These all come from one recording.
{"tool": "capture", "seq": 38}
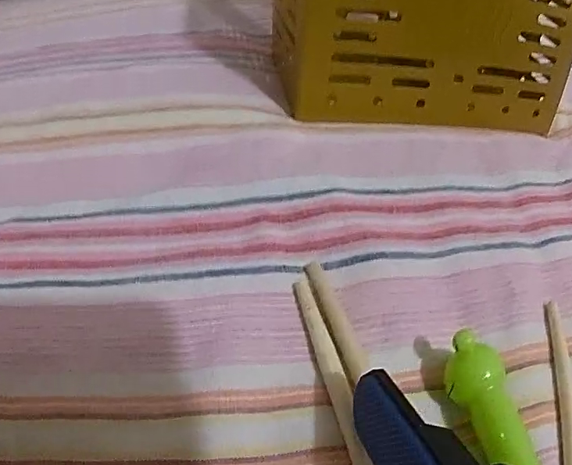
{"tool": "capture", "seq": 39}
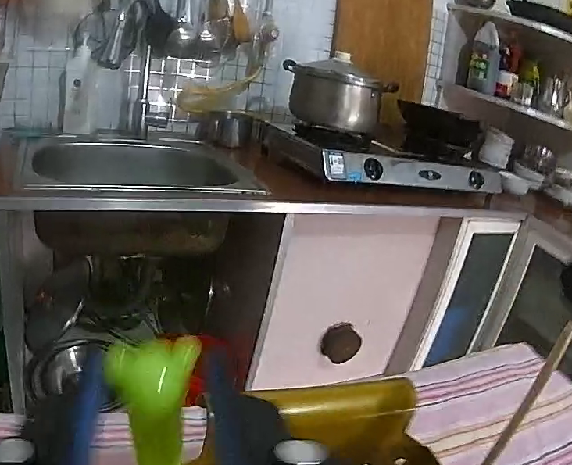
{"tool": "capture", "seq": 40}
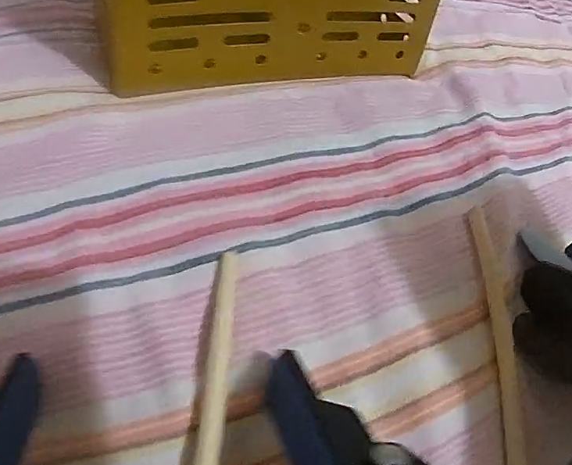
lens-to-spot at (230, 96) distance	18.9 cm
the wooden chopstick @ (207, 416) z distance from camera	11.5 cm
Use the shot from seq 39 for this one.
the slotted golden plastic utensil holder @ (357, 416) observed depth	20.5 cm
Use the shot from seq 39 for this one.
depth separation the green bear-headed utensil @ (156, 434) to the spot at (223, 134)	126.2 cm
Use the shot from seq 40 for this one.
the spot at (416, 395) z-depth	13.1 cm
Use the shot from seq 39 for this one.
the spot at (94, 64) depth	117.0 cm
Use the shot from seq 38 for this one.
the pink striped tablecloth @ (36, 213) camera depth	15.9 cm
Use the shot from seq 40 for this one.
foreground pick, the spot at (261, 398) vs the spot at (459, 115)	the spot at (261, 398)
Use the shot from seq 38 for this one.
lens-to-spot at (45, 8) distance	29.2 cm
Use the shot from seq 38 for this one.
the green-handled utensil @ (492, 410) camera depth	11.9 cm
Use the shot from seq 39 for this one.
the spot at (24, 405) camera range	99.9 cm
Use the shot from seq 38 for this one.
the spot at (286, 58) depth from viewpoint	22.4 cm
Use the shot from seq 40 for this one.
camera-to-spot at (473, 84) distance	23.4 cm
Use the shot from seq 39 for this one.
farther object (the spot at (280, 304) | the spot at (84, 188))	the spot at (280, 304)
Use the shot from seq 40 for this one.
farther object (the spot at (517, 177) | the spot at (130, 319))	the spot at (517, 177)
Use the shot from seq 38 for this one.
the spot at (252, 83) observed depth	23.3 cm
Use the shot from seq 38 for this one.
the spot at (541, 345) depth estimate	14.5 cm
